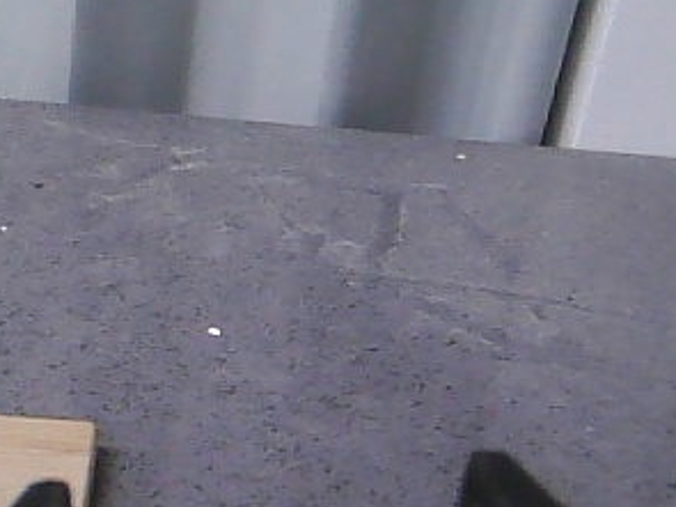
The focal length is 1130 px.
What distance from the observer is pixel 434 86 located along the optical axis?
75.9 cm

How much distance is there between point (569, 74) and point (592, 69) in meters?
0.022

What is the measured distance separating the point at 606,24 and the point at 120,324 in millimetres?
380

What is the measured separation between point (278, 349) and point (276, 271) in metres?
0.069

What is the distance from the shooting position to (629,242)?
670 millimetres

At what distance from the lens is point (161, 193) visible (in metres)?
0.640

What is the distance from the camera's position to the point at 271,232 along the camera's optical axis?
0.620 metres

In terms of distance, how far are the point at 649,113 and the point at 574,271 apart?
7.10 inches

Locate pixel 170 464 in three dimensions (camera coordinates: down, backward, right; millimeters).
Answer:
(84, -448, -67)

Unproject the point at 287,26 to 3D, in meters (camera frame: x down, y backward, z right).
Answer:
(-0.147, -0.731, -0.033)

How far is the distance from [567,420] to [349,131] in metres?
0.301

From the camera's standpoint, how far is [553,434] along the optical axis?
1.648ft

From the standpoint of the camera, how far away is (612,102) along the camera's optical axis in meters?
0.752

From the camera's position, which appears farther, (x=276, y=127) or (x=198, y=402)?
(x=276, y=127)

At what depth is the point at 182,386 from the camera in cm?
49.1

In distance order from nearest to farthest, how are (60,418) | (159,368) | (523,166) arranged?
(60,418), (159,368), (523,166)

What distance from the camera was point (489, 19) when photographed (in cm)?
73.7

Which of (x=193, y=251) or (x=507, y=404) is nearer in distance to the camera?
(x=507, y=404)

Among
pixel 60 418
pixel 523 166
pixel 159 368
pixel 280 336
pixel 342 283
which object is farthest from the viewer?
pixel 523 166

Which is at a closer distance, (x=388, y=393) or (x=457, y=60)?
(x=388, y=393)

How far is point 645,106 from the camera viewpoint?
29.72 inches

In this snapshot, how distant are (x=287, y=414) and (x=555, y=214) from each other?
0.876 ft

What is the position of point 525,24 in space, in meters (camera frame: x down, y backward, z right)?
(-0.148, -0.738, 0.120)
